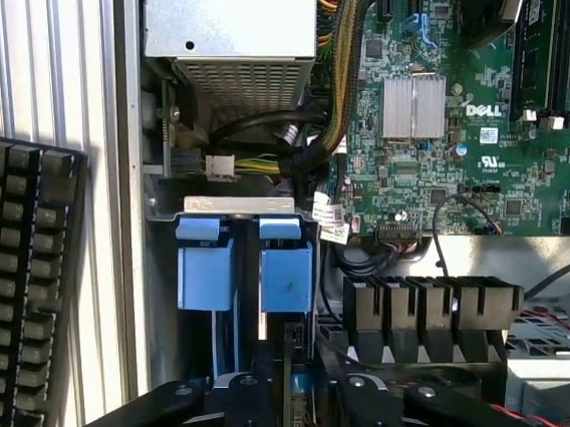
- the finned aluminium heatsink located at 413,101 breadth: 4.3 cm
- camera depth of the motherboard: 28.9 cm
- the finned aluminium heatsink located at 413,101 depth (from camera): 28.0 cm
